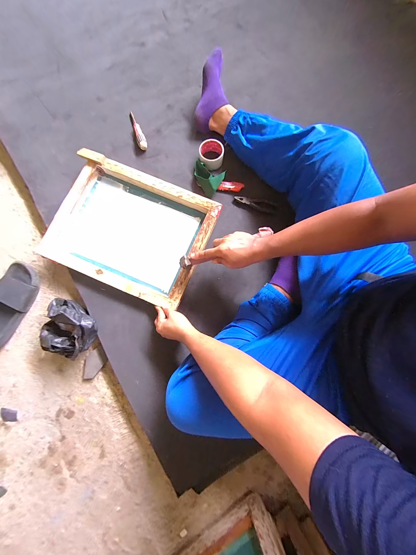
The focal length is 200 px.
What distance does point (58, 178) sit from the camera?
69.4cm

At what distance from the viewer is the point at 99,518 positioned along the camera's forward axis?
54.5cm

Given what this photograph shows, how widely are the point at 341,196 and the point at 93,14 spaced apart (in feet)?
4.138

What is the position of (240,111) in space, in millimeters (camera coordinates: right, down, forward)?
(102, -518, 611)

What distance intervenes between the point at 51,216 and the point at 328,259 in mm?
856

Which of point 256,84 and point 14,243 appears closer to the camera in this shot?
point 14,243

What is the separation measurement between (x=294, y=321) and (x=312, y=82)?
3.229 feet

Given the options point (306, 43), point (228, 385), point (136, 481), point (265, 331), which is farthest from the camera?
point (306, 43)

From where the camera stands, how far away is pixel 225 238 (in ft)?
1.631

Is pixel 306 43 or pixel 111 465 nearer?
pixel 111 465

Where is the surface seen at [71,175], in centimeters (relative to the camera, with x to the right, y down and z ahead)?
(-47.8, -35.9, 68.7)

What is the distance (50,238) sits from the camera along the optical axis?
0.604 meters

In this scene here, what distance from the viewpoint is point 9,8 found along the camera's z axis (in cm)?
86.5

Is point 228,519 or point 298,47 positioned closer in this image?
point 228,519

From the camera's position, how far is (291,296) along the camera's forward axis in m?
0.535

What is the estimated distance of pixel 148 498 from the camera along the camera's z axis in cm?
55.8

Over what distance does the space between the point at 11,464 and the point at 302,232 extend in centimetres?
100.1

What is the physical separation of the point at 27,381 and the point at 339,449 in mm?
812

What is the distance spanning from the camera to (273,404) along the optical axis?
280 mm

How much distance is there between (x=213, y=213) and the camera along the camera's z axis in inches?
24.56

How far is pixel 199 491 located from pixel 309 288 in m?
0.635

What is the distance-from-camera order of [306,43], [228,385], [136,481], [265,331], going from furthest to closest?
[306,43], [136,481], [265,331], [228,385]

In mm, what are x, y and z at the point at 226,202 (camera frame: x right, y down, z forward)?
(63, -255, 666)
